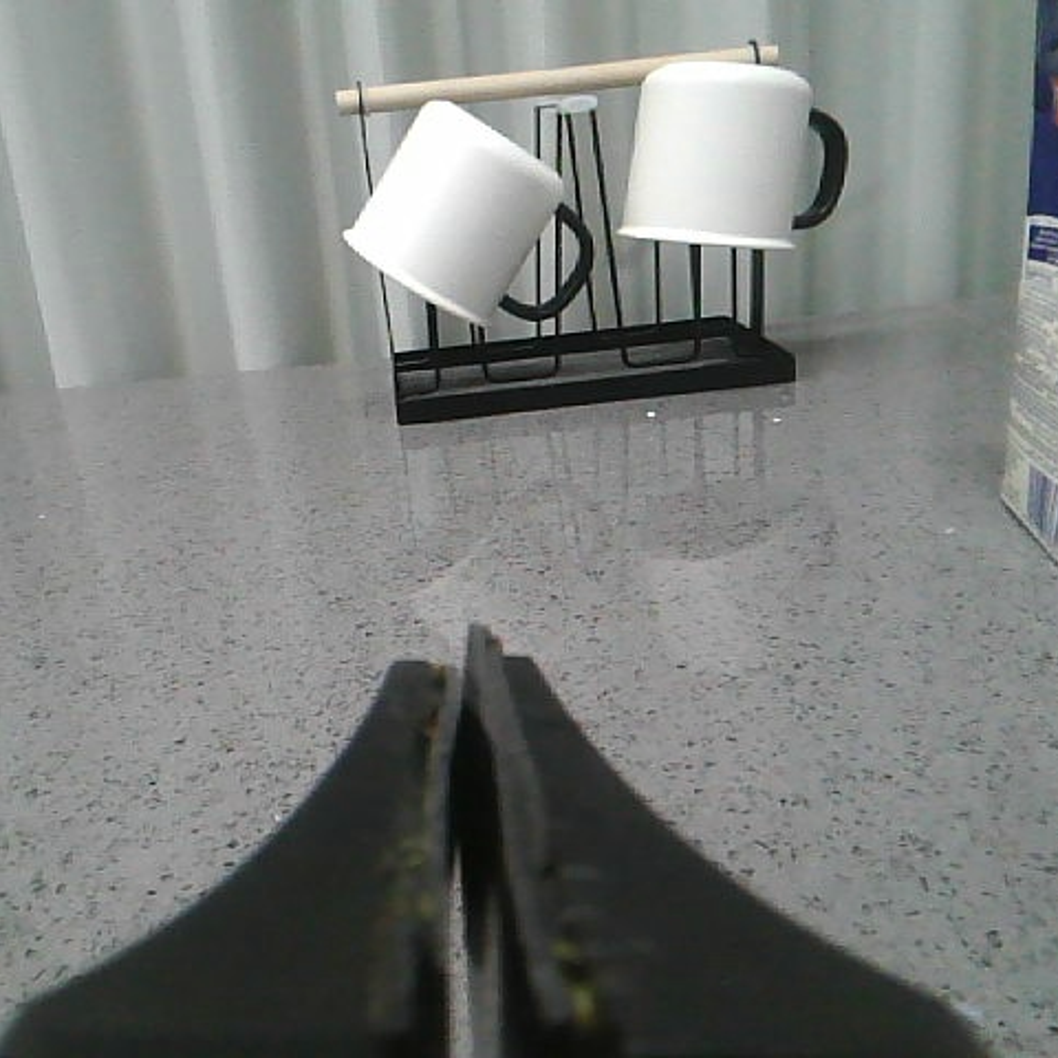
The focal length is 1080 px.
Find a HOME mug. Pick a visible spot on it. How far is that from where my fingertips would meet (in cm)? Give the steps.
Where the fingertips would meet: pixel (453, 793), depth ≈ 11.6 cm
HOME mug: pixel (459, 210), depth ≈ 54.1 cm
Ahead = object depth − fingertip depth = 54.1 − 11.6 = 42.5 cm
Right of the fingertips ≈ 0.1 cm
Down from the fingertips ≈ -17.0 cm
Distance = √(ahead² + right² + down²) = √(42.5² + 0.1² + (-17.0)²) = 45.8 cm
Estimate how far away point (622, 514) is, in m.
0.46
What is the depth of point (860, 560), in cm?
39.3
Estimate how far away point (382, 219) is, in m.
0.56
